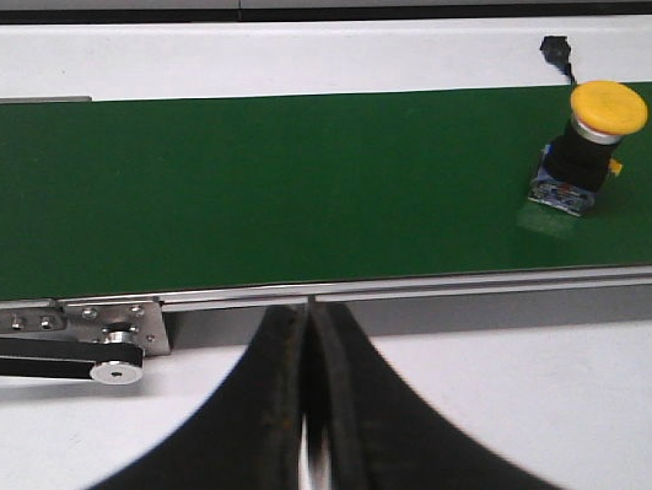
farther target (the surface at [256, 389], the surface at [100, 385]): The surface at [100, 385].
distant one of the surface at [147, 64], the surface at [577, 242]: The surface at [147, 64].
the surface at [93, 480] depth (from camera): 33.0 cm.
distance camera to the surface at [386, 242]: 34.6 cm.
